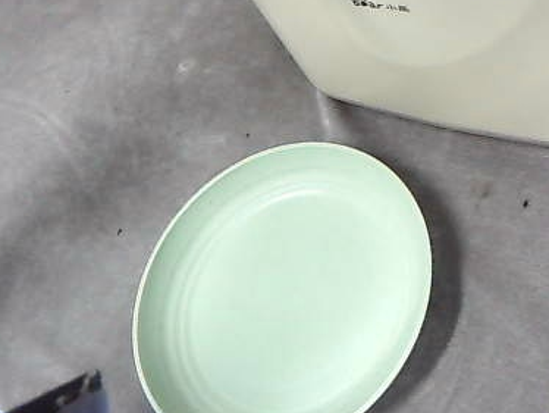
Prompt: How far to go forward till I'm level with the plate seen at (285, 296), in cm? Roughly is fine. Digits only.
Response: 26

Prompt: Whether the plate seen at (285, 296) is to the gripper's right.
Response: No

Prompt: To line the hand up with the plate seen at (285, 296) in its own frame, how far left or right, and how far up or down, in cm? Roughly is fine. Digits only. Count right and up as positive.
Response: (-3, -10)

